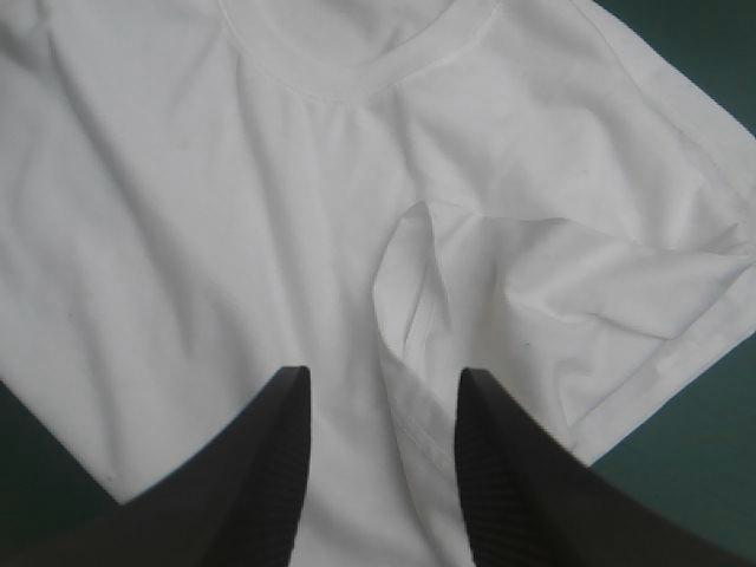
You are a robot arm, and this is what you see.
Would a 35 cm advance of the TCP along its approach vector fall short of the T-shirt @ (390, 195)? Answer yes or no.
No.
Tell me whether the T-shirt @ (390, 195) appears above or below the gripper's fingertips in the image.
Above.
